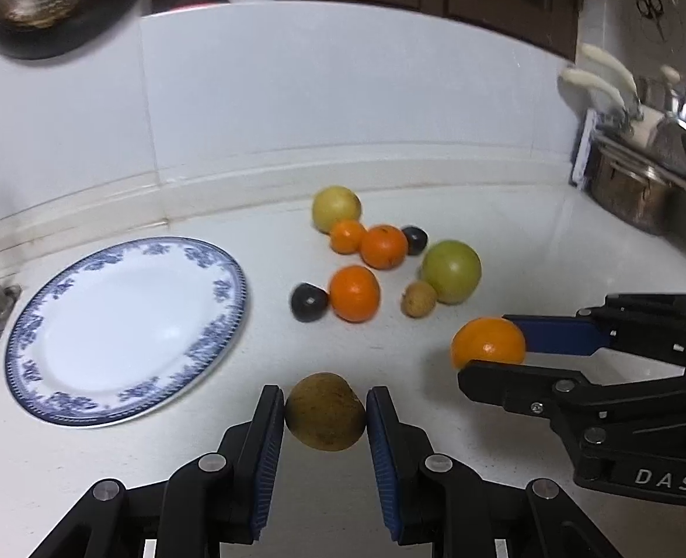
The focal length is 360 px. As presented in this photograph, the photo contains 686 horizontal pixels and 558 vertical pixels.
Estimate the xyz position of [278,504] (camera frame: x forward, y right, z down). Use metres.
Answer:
(0.148, -0.031, 0.110)

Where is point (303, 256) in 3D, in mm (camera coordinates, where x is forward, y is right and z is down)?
(331, -36, -21)

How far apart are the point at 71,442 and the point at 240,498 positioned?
0.572 feet

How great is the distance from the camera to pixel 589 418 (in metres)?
0.09

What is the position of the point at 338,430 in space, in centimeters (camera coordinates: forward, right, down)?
(11.0, -0.1, 5.0)

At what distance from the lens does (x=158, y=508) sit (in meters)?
0.06

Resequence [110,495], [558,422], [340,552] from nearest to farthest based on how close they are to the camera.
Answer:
1. [110,495]
2. [558,422]
3. [340,552]

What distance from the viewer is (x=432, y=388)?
21.4cm

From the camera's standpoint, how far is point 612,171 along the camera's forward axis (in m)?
0.48

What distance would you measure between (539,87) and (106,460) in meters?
0.70

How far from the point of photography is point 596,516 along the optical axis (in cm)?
13.3

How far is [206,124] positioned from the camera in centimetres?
35.3

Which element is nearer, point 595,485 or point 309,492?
point 595,485

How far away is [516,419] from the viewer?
0.635 feet

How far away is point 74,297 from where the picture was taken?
258 mm

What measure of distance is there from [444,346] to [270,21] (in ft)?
1.19

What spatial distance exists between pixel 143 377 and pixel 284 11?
37.6 cm

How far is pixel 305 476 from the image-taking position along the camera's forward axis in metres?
0.16

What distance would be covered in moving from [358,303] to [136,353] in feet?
0.53

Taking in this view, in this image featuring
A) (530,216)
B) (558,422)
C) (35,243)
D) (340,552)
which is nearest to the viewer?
(558,422)

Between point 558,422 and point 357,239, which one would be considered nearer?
point 558,422

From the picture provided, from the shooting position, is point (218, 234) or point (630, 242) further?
point (630, 242)

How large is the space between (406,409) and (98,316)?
24.7 cm
